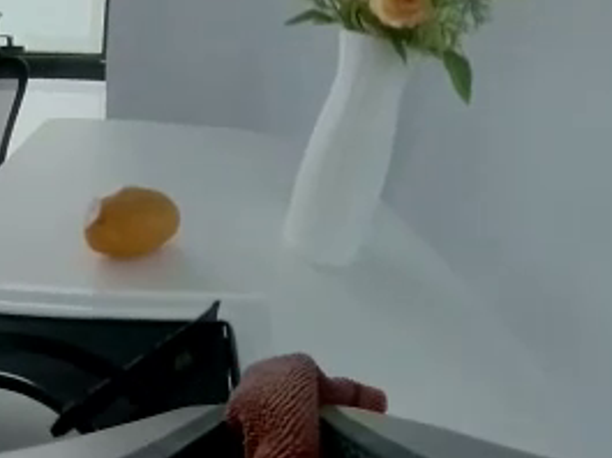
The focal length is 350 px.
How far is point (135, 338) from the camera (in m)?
0.159
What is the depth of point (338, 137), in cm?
33.1
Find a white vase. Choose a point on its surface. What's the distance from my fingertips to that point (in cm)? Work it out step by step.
Where the fingertips would meet: pixel (251, 399), depth: about 10.7 cm
White vase: pixel (347, 163), depth: about 33.5 cm
Forward = object depth - fingertip depth = 33.5 - 10.7 = 22.8 cm
Right of the fingertips: about 8.1 cm
Down from the fingertips: about -12.4 cm
Distance = sqrt(forward^2 + right^2 + down^2) = sqrt(22.8^2 + 8.1^2 + (-12.4)^2) = 27.2 cm
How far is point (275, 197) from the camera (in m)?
0.503
